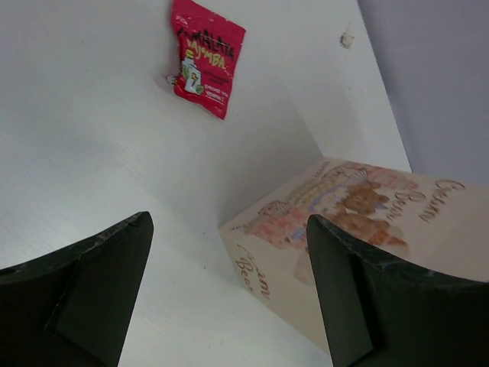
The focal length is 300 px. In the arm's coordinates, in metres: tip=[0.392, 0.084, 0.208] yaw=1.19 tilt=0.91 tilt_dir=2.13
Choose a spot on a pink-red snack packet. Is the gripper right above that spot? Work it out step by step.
Pink-red snack packet: at (209, 38)
Where the gripper would land: (119, 173)
Gap right in the picture ≈ 0.099 m
Gap up in the picture ≈ 0.139 m
Picture right, in the arm's axes = (cos(yaw), sin(yaw)) = (cos(1.19), sin(1.19)) = (0.372, 0.928)
Picture up, in the arm's axes = (-sin(yaw), cos(yaw)) = (-0.928, 0.372)
Move = gap right * picture right + gap up * picture up = 0.099 * (0.372, 0.928) + 0.139 * (-0.928, 0.372) = (-0.092, 0.144) m
Goal = tip + move = (0.392, 0.084) + (-0.092, 0.144) = (0.300, 0.228) m
Length of the move = sqrt((-0.092)^2 + 0.144^2) = 0.171 m
Lined up (within 0.02 m)? 0.171 >= 0.02, so no
